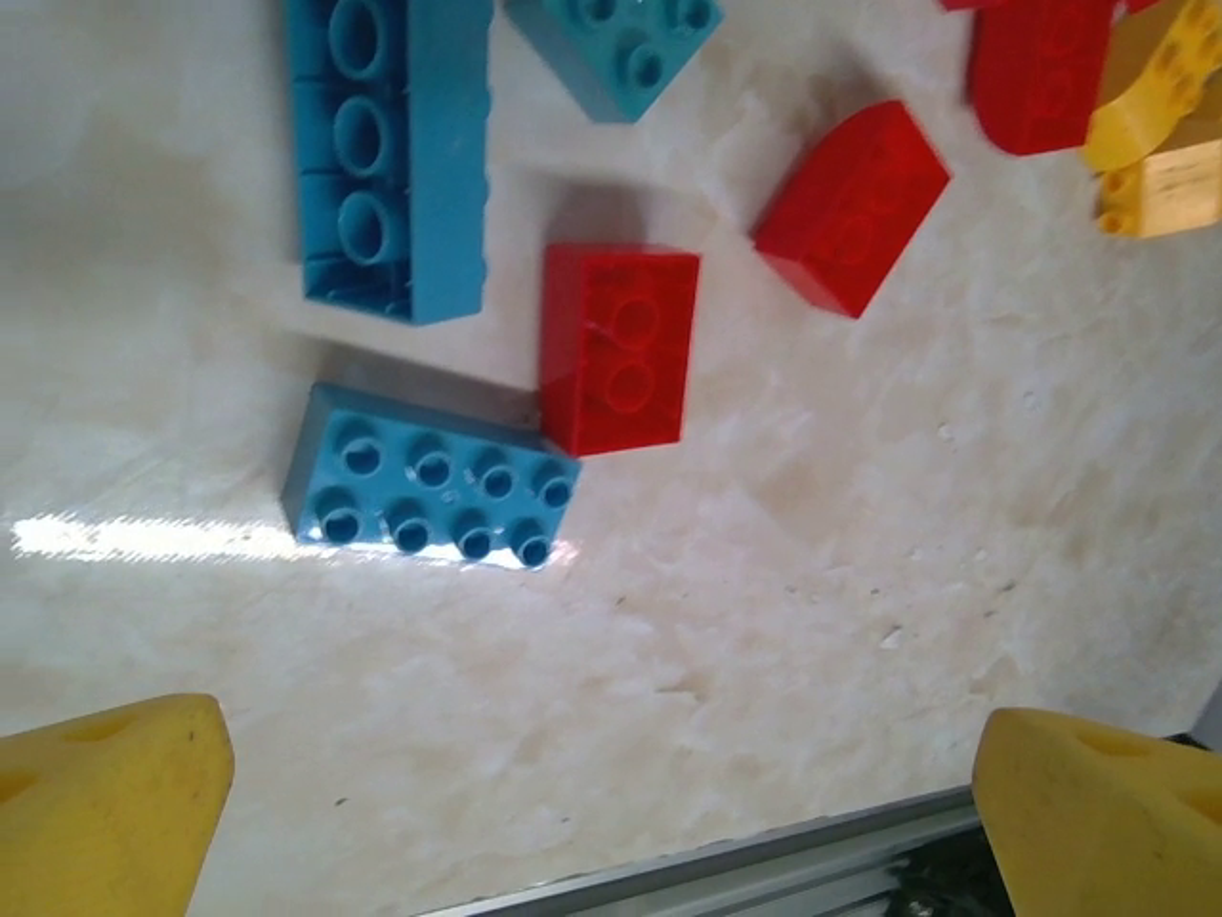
Input: If a strip of tape covers one side edge of the picture far enough to hide the four-stud red brick seen at (615, 348) but not the rounded red brick seen at (850, 203), which edge is it on: left or right?
a) right
b) left
Output: b
Input: Which direction should the rounded red brick seen at (850, 203) be nudged, right or left, to bring it sideways toward the eight-stud blue brick seen at (430, 480) in the picture?
a) right
b) left
Output: b
Input: Switching this landscape shot to portrait by rotating it 90 degrees to the right, is the eight-stud blue brick seen at (430, 480) below or above the four-stud red brick seen at (615, 348)?
a) above
b) below
Output: a
